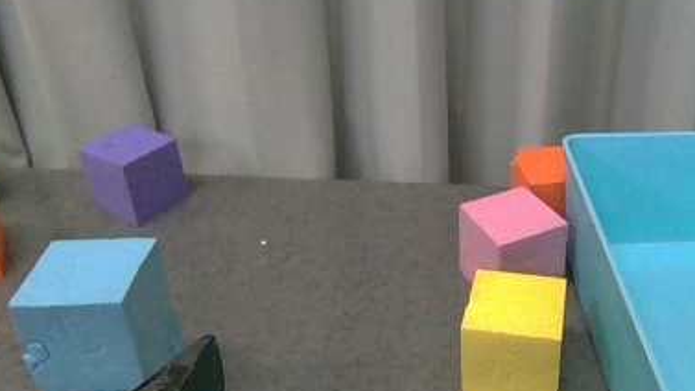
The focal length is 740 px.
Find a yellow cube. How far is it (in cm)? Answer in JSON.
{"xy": [511, 329], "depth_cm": 43.3}
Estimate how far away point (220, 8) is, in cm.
63.6
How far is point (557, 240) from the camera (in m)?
0.534
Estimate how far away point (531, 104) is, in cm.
68.3
